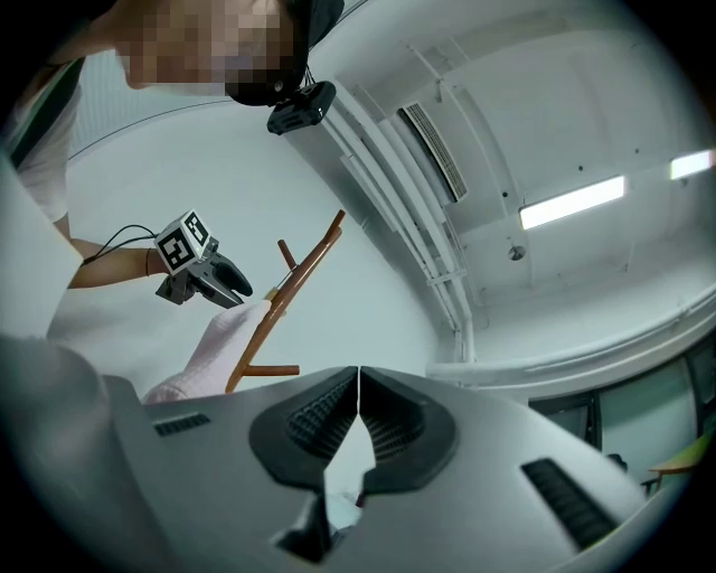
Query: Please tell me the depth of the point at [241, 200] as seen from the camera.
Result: Approx. 73.4 centimeters.
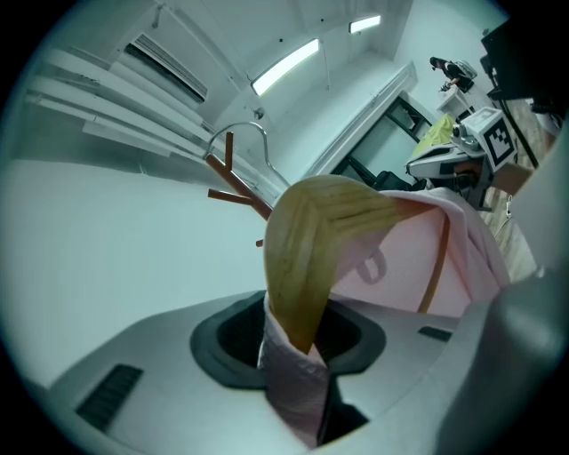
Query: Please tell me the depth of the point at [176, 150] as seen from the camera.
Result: Approx. 85.9 centimeters.
